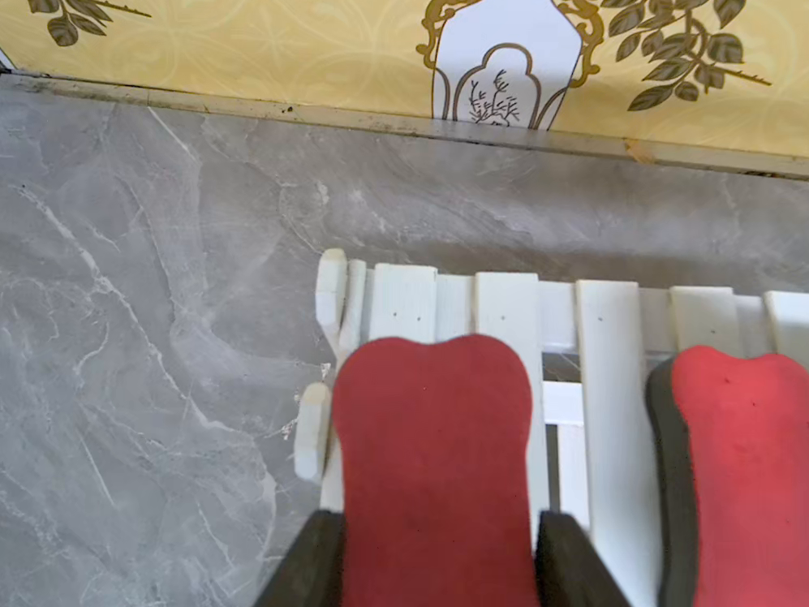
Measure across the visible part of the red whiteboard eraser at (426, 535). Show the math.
Physical size ≈ 2.9 cm
Edges: (344, 535), (530, 535)
Size in the image = 530 − 344 = 186 px
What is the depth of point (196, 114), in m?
0.536
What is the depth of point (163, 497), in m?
0.395
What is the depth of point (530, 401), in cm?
9.7
